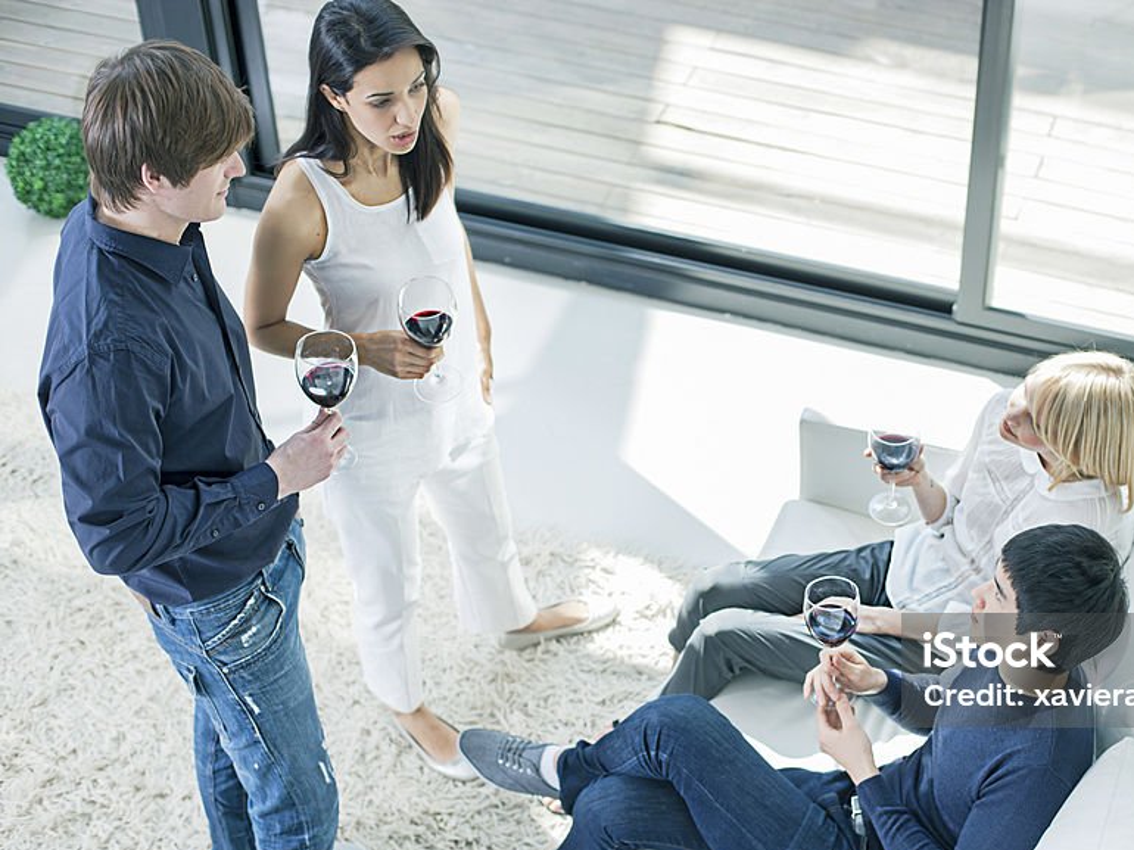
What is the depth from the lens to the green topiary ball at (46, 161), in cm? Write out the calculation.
Opposite edges: (49, 115), (49, 218)
Physical size across the line of sight ≈ 30.3 cm
Size in the image = 218 - 115 = 103 px
Focal length ≈ 1550 px
Depth = focal length * physical size / size in the image = 1550 * 30.3 / 103 = 456.0 cm
